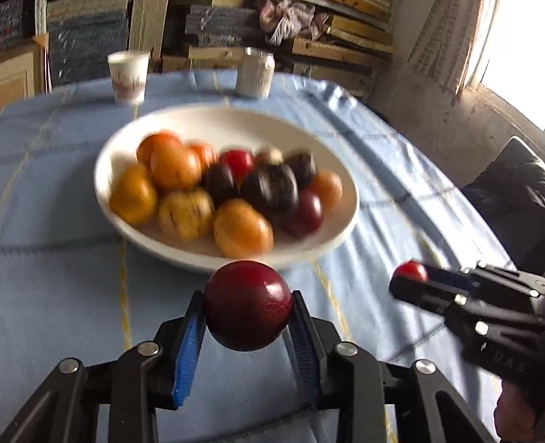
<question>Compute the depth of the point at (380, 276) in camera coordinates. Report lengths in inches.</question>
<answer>9.3 in.</answer>
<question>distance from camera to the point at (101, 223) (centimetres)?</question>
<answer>It's about 20.0 cm away.</answer>
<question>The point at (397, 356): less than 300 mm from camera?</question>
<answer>yep</answer>
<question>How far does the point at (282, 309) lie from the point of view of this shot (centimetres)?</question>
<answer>Somewhere near 10.3 cm.</answer>
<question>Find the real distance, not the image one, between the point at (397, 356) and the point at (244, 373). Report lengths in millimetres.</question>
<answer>Roughly 123 mm in a straight line.</answer>
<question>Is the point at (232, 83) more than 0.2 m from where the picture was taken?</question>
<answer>yep</answer>
